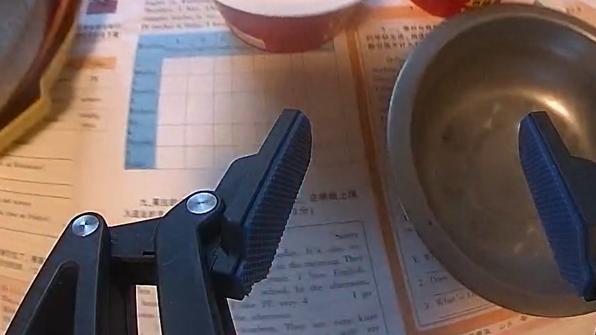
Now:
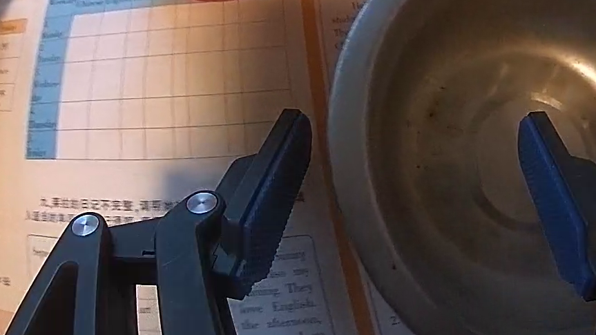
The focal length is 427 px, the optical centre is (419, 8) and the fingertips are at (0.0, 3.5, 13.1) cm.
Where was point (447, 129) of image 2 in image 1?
[457, 148]
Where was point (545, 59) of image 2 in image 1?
[527, 99]
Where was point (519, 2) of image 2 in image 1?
[508, 58]
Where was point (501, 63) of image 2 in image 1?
[494, 103]
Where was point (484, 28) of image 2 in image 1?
[482, 77]
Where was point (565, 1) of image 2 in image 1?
[543, 57]
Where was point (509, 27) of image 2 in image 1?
[500, 77]
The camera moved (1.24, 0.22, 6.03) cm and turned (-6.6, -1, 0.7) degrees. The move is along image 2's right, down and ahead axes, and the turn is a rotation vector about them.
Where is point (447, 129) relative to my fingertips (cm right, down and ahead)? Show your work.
Match in image 1: (457, 148)
Lens distortion: too large to triangulate
Depth by eye ≈ 14.0 cm
Right of the camera ≈ 1.0 cm
Down from the camera ≈ 4.1 cm
Offset = (right, down, depth) - fingertips = (1.0, 4.1, 14.0) - (0.0, 3.5, 13.1) = (1.0, 0.6, 0.9) cm
If I closed now, would that point be between the fingertips? maybe
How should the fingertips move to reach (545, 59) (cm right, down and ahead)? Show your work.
Match in image 1: (527, 99)
Lens distortion: too large to triangulate
Depth by eye ≈ 15.8 cm
Right of the camera ≈ 4.8 cm
Down from the camera ≈ 2.0 cm
Offset = (right, down, depth) - fingertips = (4.8, 2.0, 15.8) - (0.0, 3.5, 13.1) = (4.8, -1.5, 2.7) cm
If I closed now, would that point be between the fingertips? no
